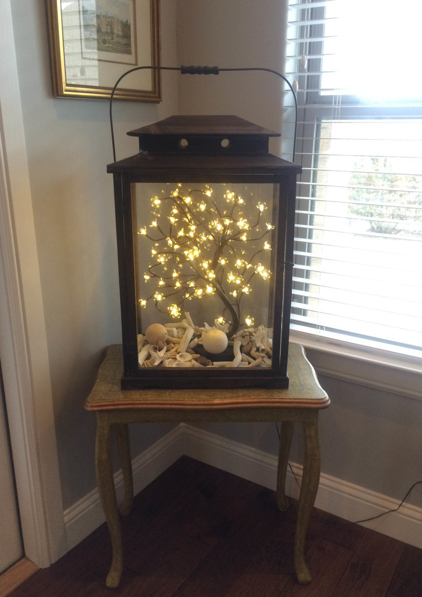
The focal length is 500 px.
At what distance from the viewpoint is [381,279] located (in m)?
1.62

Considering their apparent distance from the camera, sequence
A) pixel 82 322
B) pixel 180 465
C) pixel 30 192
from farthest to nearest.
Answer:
1. pixel 180 465
2. pixel 82 322
3. pixel 30 192

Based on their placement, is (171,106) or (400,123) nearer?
(400,123)

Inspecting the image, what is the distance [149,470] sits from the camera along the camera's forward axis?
201cm

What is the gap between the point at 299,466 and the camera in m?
1.92

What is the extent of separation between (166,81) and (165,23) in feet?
0.60

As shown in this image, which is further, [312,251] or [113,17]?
[312,251]

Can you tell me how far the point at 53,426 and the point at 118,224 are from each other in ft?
2.24

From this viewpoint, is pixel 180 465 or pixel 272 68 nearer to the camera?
pixel 272 68

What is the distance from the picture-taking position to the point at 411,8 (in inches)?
56.2

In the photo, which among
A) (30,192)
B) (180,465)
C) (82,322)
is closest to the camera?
(30,192)

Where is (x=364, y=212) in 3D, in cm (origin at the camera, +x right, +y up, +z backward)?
(50, 28, -163)

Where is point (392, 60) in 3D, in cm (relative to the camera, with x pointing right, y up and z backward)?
(54, 71, -149)

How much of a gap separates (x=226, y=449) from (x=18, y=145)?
141 cm

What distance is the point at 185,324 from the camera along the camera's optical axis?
144cm

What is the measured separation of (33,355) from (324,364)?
0.97m

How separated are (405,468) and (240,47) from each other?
5.04 ft

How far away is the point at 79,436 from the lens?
1.65 metres

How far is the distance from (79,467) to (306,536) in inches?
32.1

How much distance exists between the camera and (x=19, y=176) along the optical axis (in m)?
1.30

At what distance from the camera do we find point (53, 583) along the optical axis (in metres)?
1.54

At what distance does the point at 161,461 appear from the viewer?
81.4 inches

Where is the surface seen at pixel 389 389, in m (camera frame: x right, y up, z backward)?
(0.59, -0.30, -1.64)
